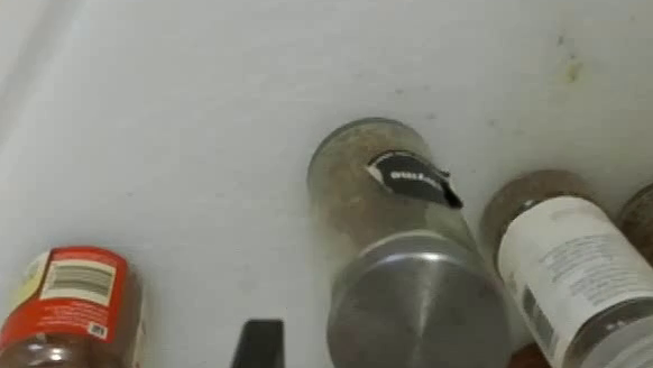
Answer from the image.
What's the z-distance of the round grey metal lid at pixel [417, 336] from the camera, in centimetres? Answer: 19.2
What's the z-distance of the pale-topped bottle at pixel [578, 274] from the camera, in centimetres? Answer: 23.2
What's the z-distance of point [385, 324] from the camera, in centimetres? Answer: 19.2
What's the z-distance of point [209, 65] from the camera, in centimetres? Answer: 25.6
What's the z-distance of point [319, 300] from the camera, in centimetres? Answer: 30.0
